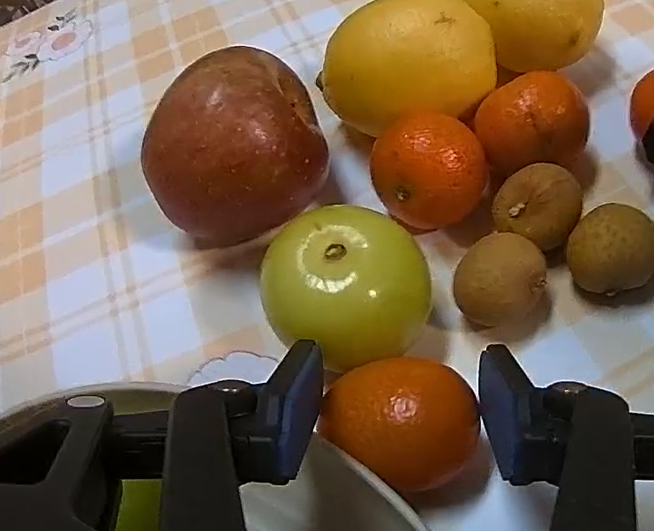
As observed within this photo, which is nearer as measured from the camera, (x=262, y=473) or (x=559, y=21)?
(x=262, y=473)

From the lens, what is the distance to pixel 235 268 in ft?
0.756

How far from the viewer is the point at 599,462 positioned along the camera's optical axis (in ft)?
0.257

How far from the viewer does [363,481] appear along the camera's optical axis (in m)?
0.142

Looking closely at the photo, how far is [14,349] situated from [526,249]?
18.6cm

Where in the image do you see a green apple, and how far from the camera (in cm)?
(344, 288), 17.0 cm

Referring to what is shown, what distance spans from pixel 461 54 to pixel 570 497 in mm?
169

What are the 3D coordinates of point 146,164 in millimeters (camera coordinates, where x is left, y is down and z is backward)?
(60, -32, -211)

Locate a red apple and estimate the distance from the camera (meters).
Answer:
(234, 143), 0.196 meters

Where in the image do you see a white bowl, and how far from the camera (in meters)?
[363,497], 0.144 meters

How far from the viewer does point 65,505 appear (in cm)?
7.0

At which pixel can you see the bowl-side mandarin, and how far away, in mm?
(399,425), 144 mm

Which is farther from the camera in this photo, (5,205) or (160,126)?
(5,205)

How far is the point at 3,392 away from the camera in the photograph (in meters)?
0.221

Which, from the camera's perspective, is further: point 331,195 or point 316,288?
point 331,195

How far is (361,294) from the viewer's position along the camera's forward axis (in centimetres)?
17.0

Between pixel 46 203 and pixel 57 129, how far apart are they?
5.2 cm

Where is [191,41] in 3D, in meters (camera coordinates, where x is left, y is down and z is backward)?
(0.072, -0.114, -0.324)

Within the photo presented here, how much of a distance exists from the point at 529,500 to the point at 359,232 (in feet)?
0.281

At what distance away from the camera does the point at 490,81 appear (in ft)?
0.706

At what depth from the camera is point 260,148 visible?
19.8 cm
